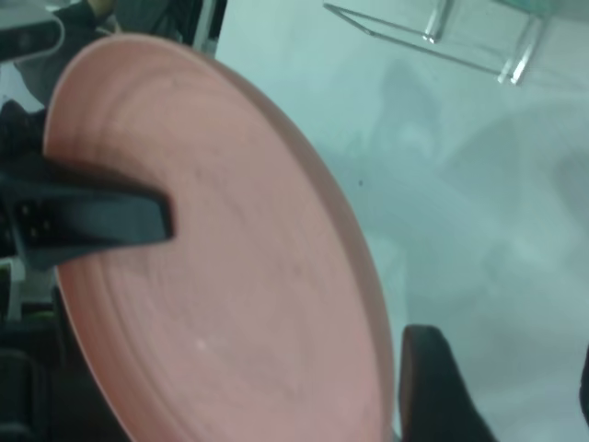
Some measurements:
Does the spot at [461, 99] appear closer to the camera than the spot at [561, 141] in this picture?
No
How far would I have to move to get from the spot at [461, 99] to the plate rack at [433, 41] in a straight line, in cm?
Straight line: 5.0 cm.
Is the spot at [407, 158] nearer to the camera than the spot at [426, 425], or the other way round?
I'd say the spot at [426, 425].
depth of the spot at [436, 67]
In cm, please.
Looks like 38.0 cm.
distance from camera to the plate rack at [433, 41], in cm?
38.1 cm from the camera.
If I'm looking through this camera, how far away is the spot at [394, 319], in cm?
Estimated at 41.1 cm.
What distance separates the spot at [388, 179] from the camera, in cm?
About 42.1 cm.
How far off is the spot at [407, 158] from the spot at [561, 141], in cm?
approx 12.0 cm
